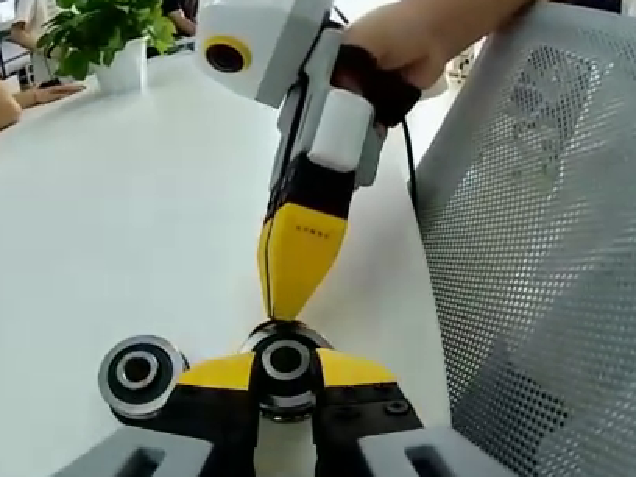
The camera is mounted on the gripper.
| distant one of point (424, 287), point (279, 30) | point (424, 287) |
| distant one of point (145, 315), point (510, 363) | point (145, 315) |
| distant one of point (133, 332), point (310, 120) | point (133, 332) |
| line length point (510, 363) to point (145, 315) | 19.4 cm |
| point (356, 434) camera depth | 7.0 cm |
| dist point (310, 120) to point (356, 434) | 11.3 cm |
